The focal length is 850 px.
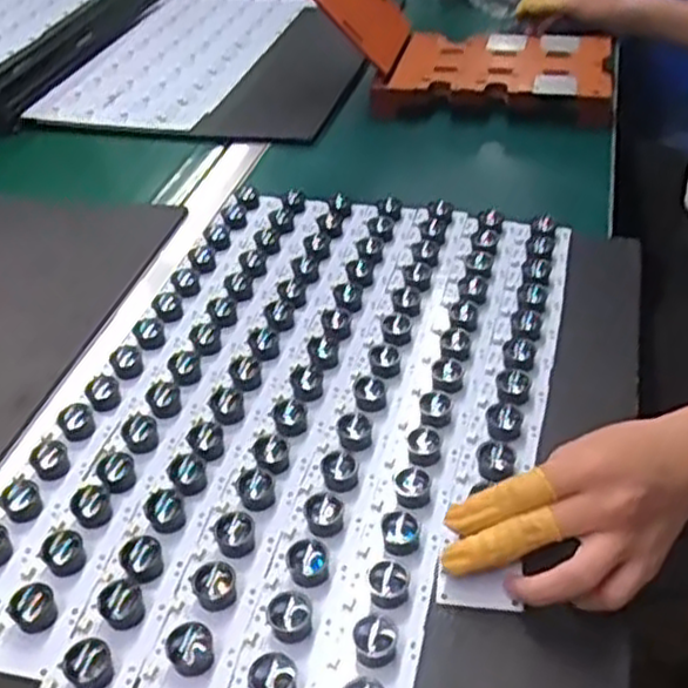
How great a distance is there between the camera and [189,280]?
668 mm

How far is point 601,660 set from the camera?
41.7 cm

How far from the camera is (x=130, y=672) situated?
0.422 metres

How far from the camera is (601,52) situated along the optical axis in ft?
2.975

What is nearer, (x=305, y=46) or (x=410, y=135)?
(x=410, y=135)

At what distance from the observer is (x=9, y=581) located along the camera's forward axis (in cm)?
46.7

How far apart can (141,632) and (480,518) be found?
18.4cm

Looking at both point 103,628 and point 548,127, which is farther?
point 548,127

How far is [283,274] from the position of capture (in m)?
0.676

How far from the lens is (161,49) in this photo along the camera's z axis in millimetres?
1098

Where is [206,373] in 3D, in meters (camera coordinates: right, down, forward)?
(-0.096, 0.021, 0.591)

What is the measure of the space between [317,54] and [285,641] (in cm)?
86.7

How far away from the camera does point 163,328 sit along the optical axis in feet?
2.069

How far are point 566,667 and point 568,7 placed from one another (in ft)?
2.847

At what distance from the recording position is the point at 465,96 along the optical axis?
2.883ft

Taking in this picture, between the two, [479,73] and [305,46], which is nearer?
[479,73]

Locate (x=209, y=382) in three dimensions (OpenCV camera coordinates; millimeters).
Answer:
(-92, 26, 585)

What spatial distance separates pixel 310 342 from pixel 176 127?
419 millimetres

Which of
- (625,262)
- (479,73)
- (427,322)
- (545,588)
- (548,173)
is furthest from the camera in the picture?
(479,73)

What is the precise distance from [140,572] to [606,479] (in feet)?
0.810

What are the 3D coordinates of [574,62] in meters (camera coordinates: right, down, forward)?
(0.252, -0.308, 0.926)

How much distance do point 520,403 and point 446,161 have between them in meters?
0.422

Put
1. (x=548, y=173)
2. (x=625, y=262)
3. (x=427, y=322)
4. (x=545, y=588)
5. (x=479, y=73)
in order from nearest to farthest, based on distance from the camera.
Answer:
(x=545, y=588), (x=427, y=322), (x=625, y=262), (x=548, y=173), (x=479, y=73)
